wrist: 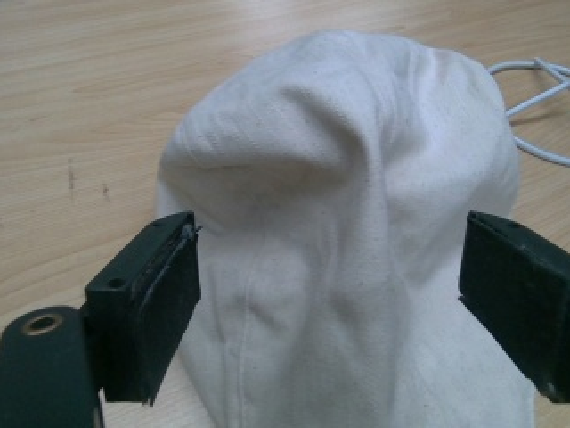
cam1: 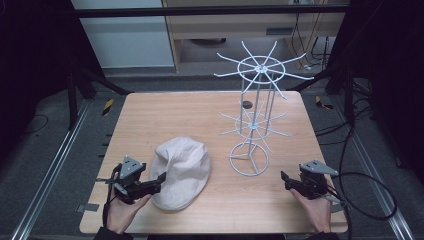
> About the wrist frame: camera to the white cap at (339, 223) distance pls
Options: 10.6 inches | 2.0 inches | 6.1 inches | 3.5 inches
6.1 inches
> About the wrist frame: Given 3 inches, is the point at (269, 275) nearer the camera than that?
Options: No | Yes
No
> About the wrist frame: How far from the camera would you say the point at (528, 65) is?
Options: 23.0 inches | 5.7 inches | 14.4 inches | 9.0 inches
14.4 inches
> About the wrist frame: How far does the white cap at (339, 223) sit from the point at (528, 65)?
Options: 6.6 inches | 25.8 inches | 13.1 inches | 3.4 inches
13.1 inches
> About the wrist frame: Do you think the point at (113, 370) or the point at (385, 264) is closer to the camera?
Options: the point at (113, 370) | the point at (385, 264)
the point at (113, 370)
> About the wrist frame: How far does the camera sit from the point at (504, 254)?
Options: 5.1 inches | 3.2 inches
3.2 inches
